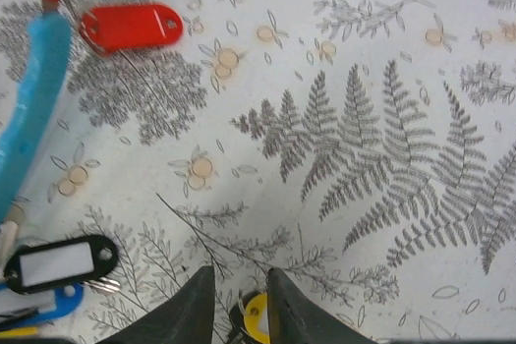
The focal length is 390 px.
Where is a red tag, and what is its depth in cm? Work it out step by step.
Position in the image: (111, 28)
Edge pixels: (79, 31), (182, 26)
Apparent span = √((182 - 79)² + (31 - 26)²) = 103 px
Real span ≈ 5.0 cm
Distance from the camera = focal length × real span / apparent span = 390 × 5.0 / 103 = 18.9 cm
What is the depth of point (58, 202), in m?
0.183
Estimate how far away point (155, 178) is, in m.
0.185
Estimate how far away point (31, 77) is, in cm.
15.9
